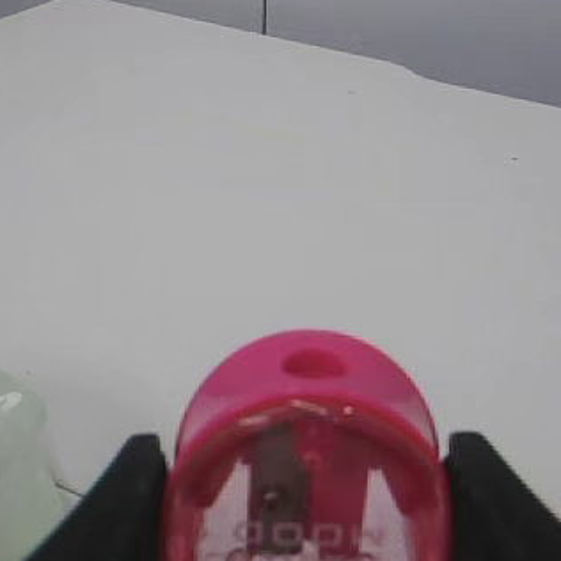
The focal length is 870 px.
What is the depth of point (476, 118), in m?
0.785
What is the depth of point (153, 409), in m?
0.433
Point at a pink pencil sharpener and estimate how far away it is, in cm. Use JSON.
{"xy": [308, 522], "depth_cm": 10.1}
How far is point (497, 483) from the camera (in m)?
0.100
